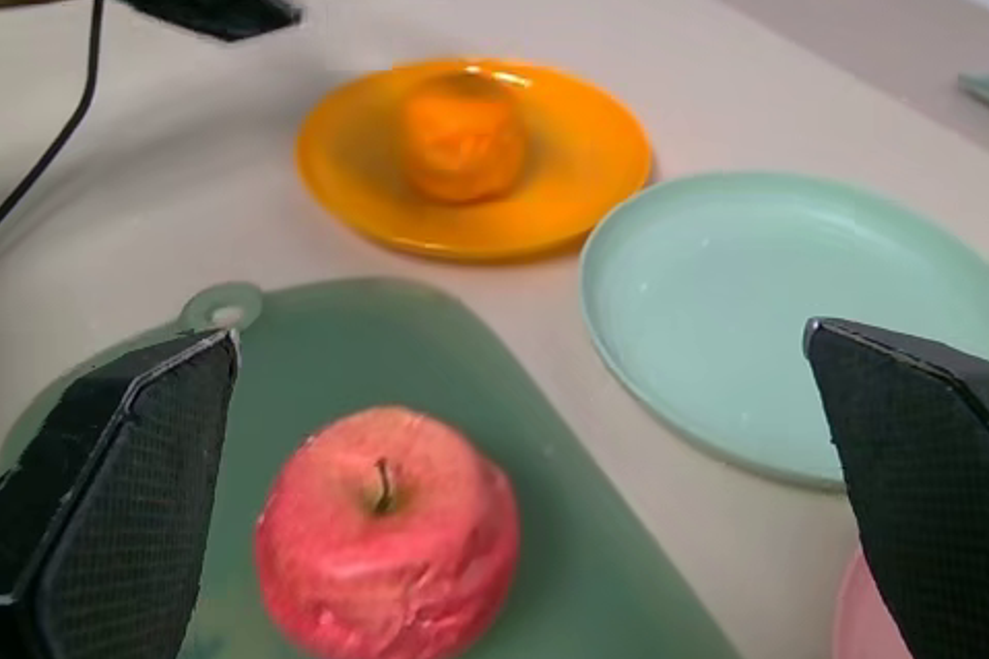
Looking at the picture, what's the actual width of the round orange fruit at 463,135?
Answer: 7.3 cm or so.
